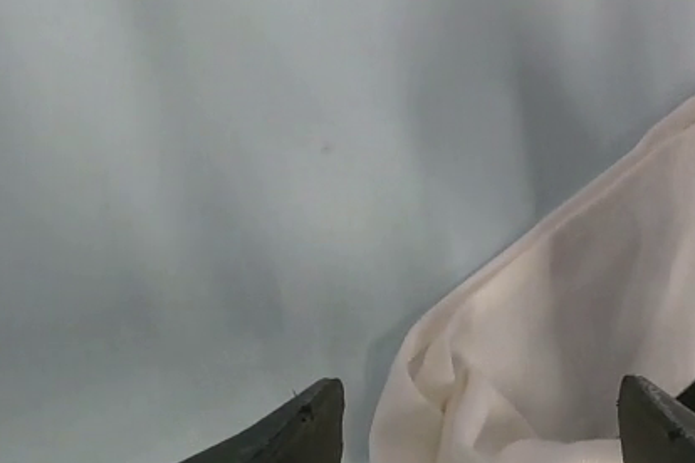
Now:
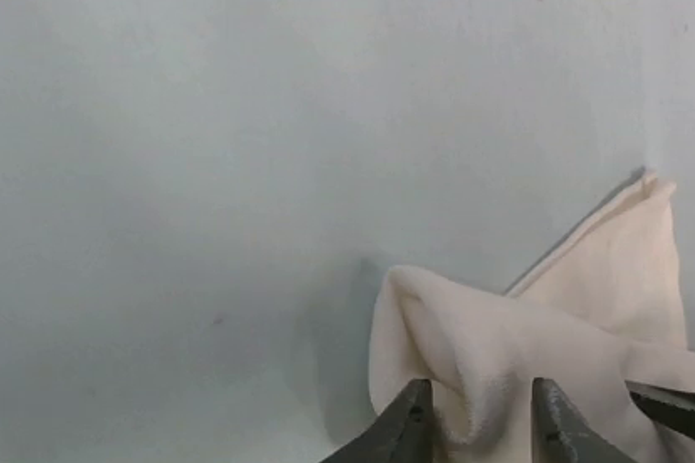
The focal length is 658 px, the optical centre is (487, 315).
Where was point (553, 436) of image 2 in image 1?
on the gripper
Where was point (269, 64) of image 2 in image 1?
out of view
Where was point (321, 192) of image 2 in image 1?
[414, 56]
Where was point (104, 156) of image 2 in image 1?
out of view
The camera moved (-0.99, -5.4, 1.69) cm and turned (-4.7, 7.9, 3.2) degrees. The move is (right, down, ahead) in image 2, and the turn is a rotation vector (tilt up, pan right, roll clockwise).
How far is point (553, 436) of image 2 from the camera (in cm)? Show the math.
In image 1: it moves with the camera, so can't triangulate
Depth ≈ 10.7 cm
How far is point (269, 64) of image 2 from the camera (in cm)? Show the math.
In image 1: out of view, so can't triangulate
Depth ≈ 13.4 cm
